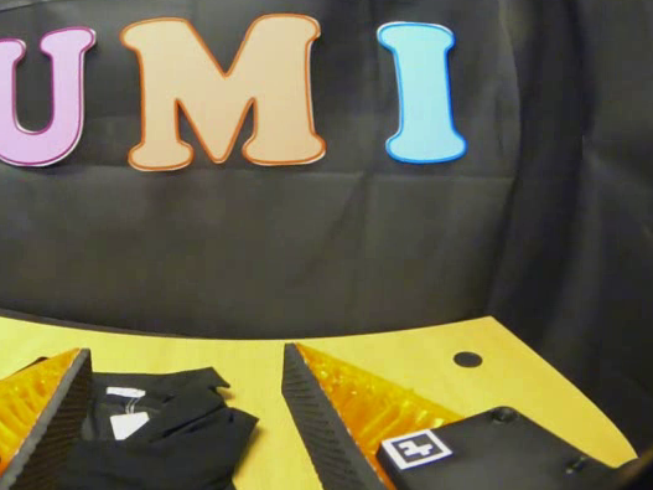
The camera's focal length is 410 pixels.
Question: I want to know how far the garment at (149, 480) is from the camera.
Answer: 33.0 centimetres.

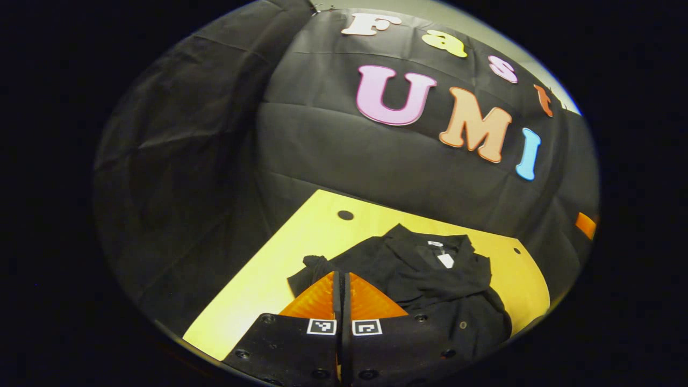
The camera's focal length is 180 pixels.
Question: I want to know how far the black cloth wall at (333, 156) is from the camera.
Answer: 66.2 centimetres.

